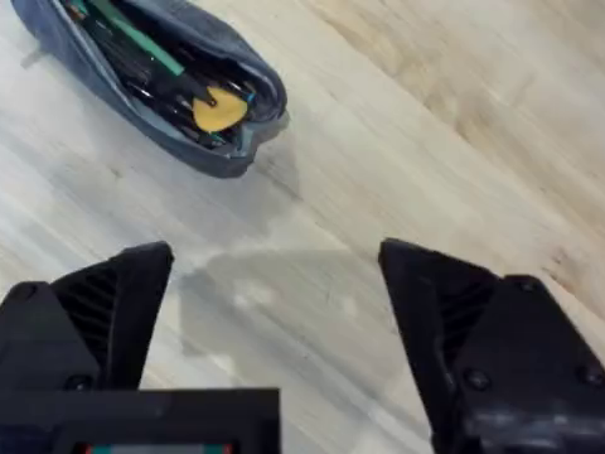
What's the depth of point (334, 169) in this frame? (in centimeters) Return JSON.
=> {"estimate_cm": 39}
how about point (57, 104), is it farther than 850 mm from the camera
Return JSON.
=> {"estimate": false}
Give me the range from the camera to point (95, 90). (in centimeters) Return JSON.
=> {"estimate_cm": 35}
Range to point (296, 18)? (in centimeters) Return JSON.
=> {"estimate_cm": 39}
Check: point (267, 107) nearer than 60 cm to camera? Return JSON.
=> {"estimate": true}
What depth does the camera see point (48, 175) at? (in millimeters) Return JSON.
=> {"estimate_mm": 361}
